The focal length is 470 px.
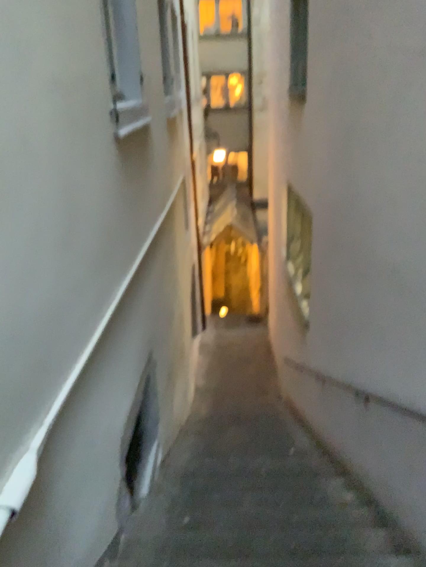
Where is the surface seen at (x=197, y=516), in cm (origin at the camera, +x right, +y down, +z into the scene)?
(-10, 162, 318)

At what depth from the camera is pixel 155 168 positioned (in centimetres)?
447

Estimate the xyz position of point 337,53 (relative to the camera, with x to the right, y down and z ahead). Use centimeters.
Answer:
(99, -177, 370)

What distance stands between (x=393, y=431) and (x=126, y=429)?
5.69 feet

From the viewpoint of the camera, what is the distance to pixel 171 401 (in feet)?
16.4

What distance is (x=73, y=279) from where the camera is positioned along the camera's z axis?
215 cm

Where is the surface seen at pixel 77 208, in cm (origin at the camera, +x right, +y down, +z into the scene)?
(-64, -33, 224)

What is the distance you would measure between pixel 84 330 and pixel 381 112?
2044mm

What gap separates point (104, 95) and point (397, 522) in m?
3.04

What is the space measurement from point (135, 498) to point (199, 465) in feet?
3.01

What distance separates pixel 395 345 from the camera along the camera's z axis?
2623 millimetres

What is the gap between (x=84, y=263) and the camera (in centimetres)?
232

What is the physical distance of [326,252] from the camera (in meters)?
4.36

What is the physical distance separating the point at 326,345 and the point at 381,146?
2.19 m

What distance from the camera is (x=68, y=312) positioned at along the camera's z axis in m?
2.09

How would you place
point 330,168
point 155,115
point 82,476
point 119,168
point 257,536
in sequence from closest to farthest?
point 82,476 < point 257,536 < point 119,168 < point 330,168 < point 155,115

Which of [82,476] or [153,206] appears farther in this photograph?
[153,206]

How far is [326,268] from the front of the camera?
14.4ft

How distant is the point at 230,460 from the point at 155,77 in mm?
3861

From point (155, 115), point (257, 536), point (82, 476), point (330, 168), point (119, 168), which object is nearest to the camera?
point (82, 476)

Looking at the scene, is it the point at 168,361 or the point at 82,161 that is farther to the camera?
the point at 168,361

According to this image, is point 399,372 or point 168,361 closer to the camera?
point 399,372

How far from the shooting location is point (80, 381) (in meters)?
2.22
